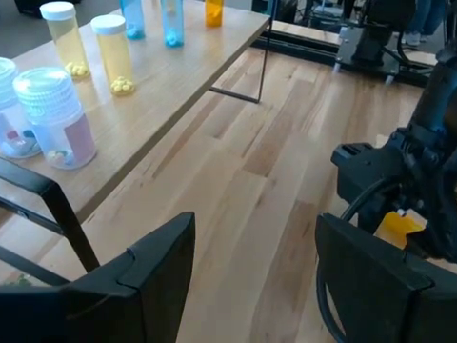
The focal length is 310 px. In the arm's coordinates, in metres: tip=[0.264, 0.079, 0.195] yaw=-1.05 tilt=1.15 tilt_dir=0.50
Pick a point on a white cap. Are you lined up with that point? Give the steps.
White cap: pixel (108, 24)
Spot straight below the gripper: below the picture
Error right in the picture ≈ -0.110 m
Error up in the picture ≈ 0.191 m
Picture right, in the arm's axes = (cos(yaw), sin(yaw)) = (cos(-1.05), sin(-1.05)) = (0.498, -0.867)
Picture up, in the arm's axes = (-sin(yaw), cos(yaw)) = (0.867, 0.498)
Move = error right · picture right + error up · picture up = -0.110 · (0.498, -0.867) + 0.191 · (0.867, 0.498) = (0.111, 0.190) m
New position = tip + move = (0.264, 0.079) + (0.111, 0.190) = (0.375, 0.269) m
Distance to move = √(0.111² + 0.190²) = 0.220 m
Lined up (within 0.02 m)? 0.220 ≥ 0.02, so no
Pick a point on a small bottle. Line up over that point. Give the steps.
Small bottle: pixel (44, 87)
Spot straight below the gripper: below the picture
Error right in the picture ≈ -0.114 m
Error up in the picture ≈ 0.089 m
Picture right, in the arm's axes = (cos(yaw), sin(yaw)) = (cos(-1.05), sin(-1.05)) = (0.498, -0.867)
Picture up, in the arm's axes = (-sin(yaw), cos(yaw)) = (0.867, 0.498)
Move = error right · picture right + error up · picture up = -0.114 · (0.498, -0.867) + 0.089 · (0.867, 0.498) = (0.020, 0.143) m
New position = tip + move = (0.264, 0.079) + (0.020, 0.143) = (0.284, 0.222) m
Distance to move = √(0.020² + 0.143²) = 0.144 m
Lined up before moving (within 0.02 m)? 0.144 ≥ 0.02, so no
